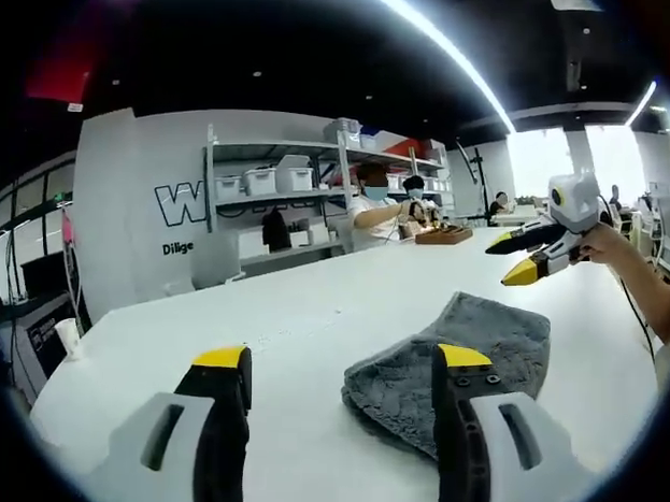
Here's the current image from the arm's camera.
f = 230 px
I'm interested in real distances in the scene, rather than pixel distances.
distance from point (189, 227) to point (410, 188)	2.44 m
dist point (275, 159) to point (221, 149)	0.86 m
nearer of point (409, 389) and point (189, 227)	point (409, 389)
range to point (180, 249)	2.09 m
